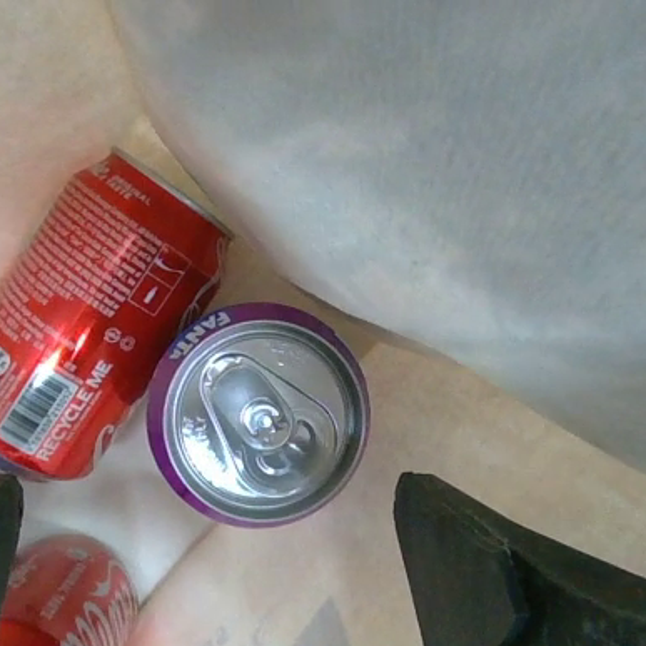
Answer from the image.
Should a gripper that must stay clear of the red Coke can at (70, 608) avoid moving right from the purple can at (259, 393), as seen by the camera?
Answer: no
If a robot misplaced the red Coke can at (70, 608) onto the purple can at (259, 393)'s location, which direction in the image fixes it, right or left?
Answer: left
